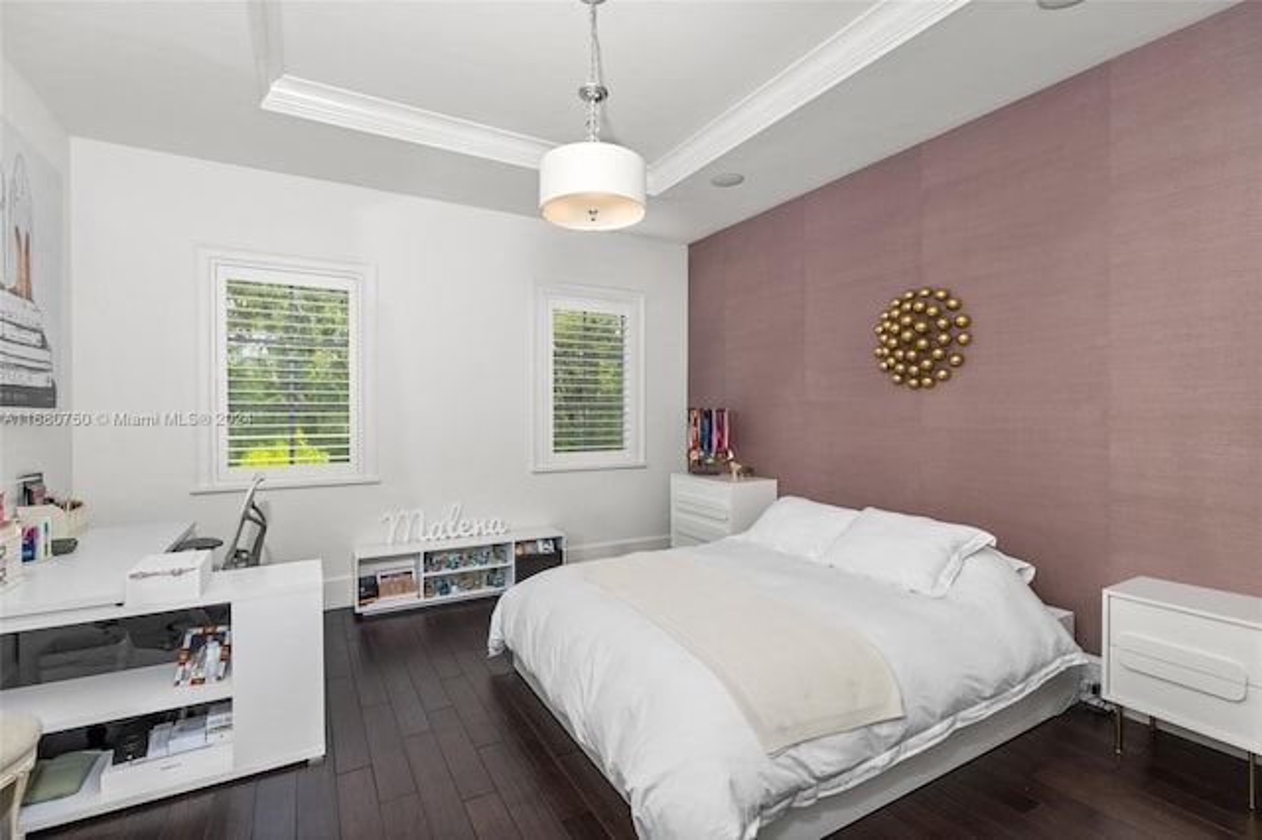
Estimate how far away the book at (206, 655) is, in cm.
225.4
